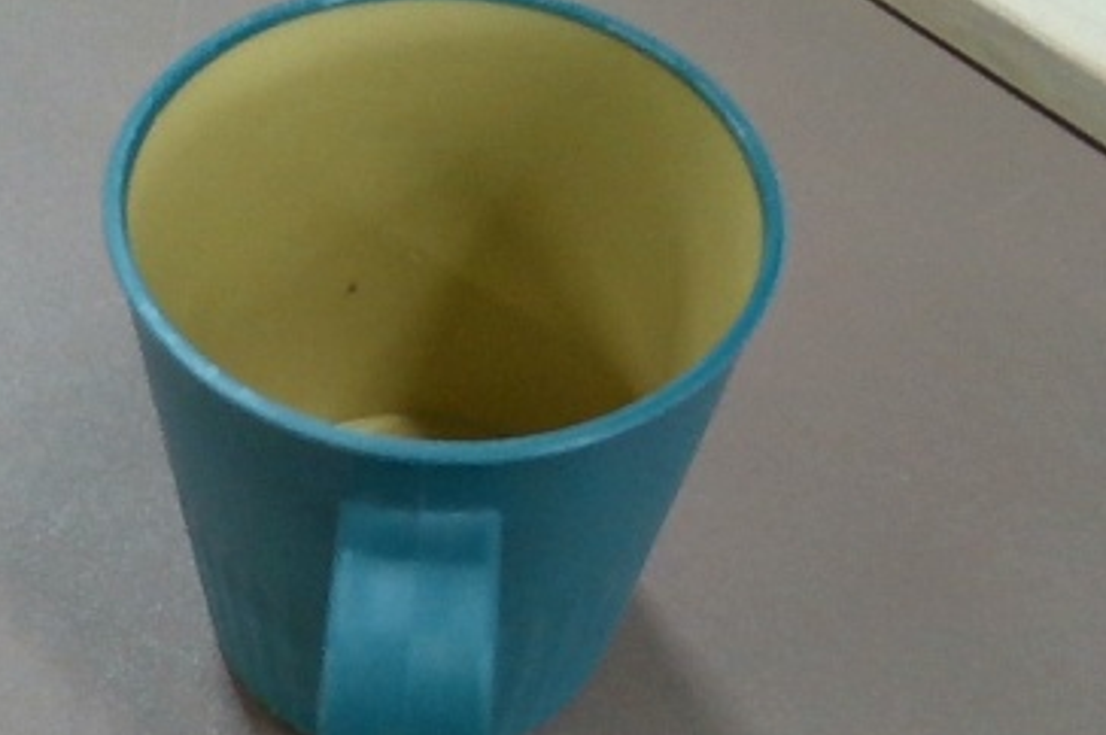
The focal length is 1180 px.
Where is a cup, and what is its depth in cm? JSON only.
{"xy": [445, 235], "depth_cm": 20.3}
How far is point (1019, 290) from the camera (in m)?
0.273
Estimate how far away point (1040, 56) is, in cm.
30.4
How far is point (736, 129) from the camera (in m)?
0.150
